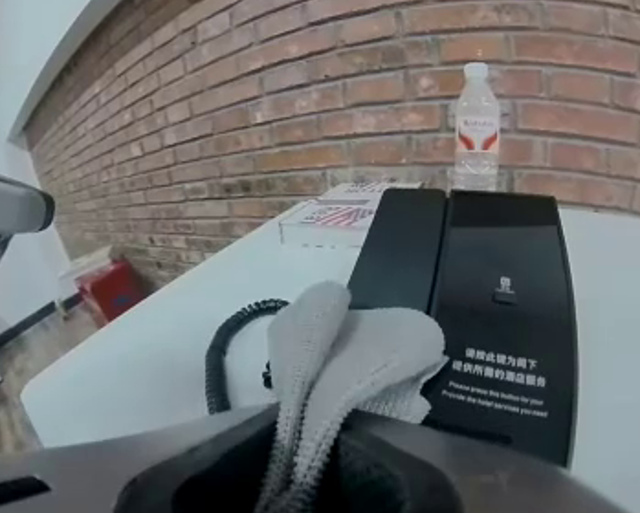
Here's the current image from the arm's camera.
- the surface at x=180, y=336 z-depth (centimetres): 23
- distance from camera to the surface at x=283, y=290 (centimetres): 29
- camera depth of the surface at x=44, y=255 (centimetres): 162
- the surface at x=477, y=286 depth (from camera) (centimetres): 13
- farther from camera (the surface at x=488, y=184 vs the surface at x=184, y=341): surface at x=488, y=184
